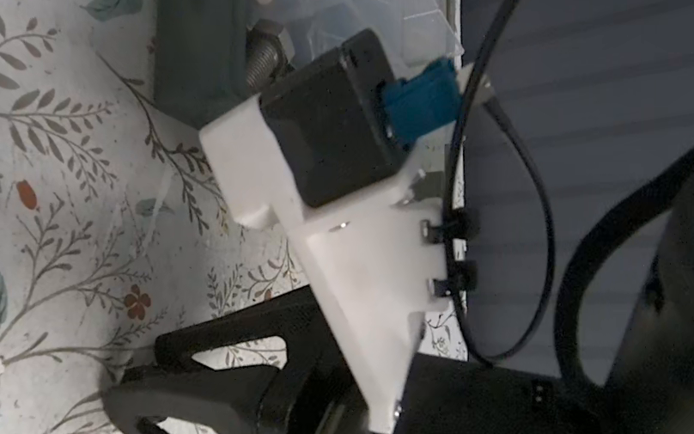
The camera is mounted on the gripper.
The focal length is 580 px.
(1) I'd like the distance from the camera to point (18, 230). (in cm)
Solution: Looks like 17.4 centimetres.
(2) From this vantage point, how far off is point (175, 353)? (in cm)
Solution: Roughly 22.1 centimetres from the viewpoint.
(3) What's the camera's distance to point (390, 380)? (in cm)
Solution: That's 16.3 centimetres.
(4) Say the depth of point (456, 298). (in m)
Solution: Roughly 0.193 metres.
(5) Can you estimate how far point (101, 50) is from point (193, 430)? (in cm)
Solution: Close to 15.6 centimetres.
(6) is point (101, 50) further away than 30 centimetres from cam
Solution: nope
